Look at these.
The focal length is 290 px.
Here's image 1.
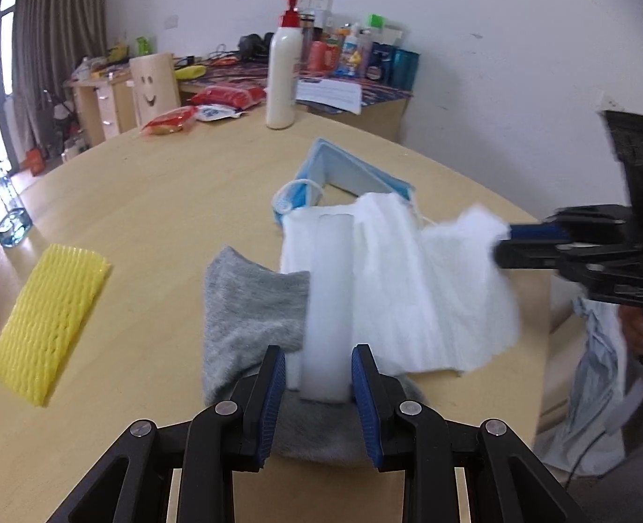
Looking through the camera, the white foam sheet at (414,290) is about 145 mm away.
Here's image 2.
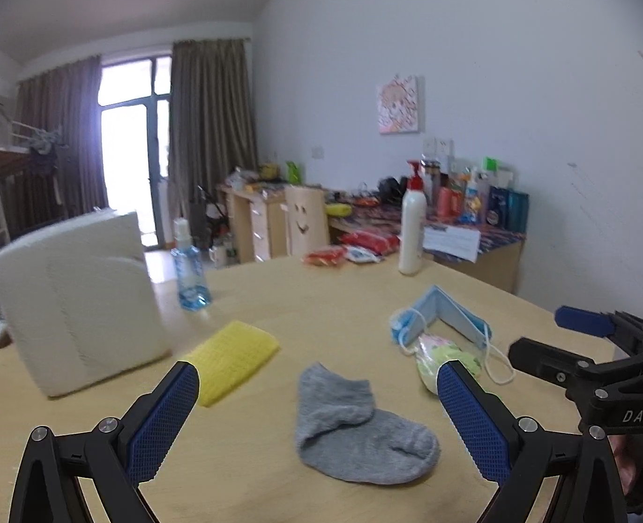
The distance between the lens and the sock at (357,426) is 189 mm.
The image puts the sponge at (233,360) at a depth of 258 mm.
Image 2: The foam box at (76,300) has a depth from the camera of 195 mm.
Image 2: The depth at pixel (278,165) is 2861 mm.
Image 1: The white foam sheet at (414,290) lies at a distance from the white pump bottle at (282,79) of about 305 mm.
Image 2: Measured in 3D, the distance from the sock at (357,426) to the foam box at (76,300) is 270 mm.
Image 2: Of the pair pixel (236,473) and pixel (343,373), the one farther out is pixel (343,373).
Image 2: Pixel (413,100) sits 1204 mm from the camera.
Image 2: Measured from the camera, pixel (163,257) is 2986 mm away.
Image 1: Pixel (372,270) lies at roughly 147 mm from the camera.
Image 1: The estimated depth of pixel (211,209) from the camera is 220 mm.
